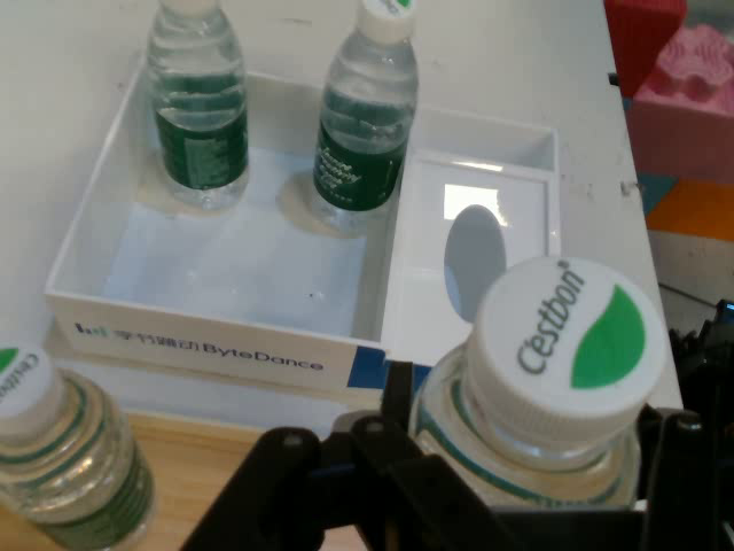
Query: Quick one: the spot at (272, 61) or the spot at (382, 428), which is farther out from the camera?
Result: the spot at (272, 61)
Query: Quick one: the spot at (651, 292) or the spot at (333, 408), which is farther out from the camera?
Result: the spot at (651, 292)
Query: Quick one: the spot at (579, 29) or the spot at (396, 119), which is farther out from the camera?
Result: the spot at (579, 29)
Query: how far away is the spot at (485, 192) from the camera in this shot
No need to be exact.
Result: 46 centimetres
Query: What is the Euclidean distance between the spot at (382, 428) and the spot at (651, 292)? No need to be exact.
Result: 45 centimetres
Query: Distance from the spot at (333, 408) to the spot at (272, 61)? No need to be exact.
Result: 32 centimetres
